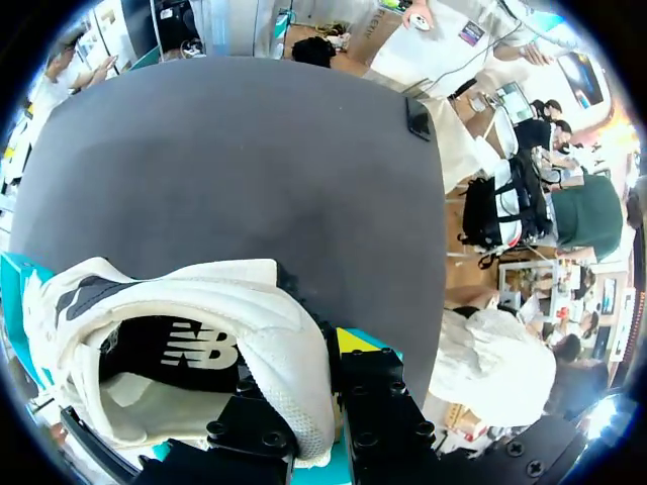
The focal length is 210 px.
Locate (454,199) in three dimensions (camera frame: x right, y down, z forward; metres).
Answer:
(0.953, -0.344, 1.299)

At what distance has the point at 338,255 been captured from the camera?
0.387 m

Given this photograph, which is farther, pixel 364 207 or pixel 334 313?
pixel 364 207

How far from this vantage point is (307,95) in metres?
0.413

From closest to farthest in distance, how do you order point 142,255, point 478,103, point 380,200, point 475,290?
point 142,255
point 380,200
point 475,290
point 478,103

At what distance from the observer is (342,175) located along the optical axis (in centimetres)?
40.8

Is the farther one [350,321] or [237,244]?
[350,321]

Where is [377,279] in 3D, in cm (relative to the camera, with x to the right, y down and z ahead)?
(10.8, 6.2, 40.3)

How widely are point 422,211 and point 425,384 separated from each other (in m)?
0.434

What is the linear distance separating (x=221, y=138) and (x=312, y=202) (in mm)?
227

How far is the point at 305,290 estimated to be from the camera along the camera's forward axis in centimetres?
36.4

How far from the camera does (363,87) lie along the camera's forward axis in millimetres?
462

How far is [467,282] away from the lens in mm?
1457

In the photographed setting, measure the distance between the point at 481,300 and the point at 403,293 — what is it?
71.7 centimetres

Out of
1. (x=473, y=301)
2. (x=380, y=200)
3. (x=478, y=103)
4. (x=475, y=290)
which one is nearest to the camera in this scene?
(x=380, y=200)

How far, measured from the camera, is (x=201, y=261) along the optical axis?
322 millimetres

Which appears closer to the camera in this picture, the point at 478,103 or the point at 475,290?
the point at 475,290

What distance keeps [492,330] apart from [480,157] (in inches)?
33.73

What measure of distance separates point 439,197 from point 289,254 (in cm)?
39.7

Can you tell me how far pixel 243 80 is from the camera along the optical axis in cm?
37.5

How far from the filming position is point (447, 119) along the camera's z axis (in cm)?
83.7

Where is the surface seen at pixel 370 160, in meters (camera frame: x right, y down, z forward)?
(0.106, -0.190, 0.431)

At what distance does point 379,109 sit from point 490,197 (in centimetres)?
78.9
